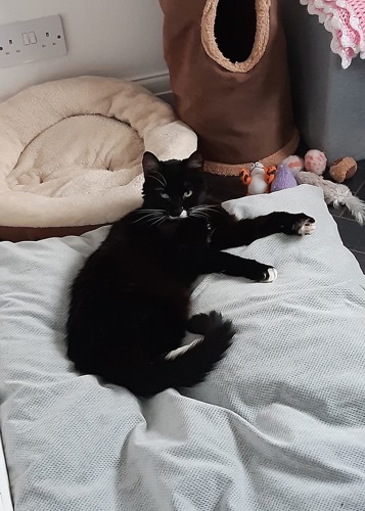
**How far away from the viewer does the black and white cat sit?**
1.71m

